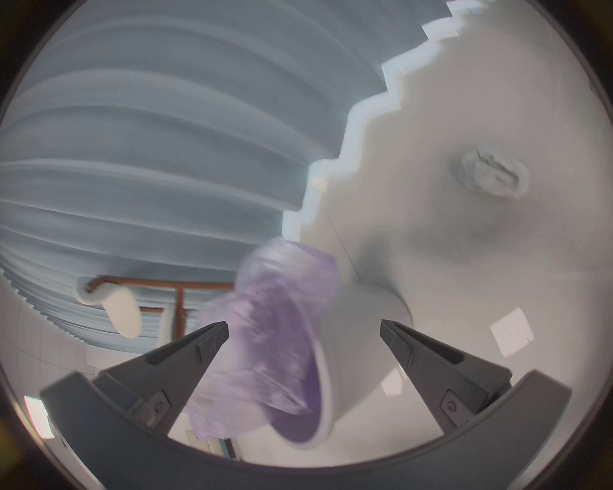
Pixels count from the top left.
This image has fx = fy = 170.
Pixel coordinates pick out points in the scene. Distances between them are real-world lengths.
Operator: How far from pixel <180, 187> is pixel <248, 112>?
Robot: Around 311 millimeters, point to point.
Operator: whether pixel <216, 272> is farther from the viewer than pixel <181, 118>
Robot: Yes.
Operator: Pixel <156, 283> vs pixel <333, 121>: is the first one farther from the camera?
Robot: Yes.
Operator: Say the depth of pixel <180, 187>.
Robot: It's roughly 416 millimeters from the lens.
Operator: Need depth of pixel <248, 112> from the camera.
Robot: Roughly 281 millimeters.
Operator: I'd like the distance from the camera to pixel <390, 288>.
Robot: I'd estimate 301 millimeters.
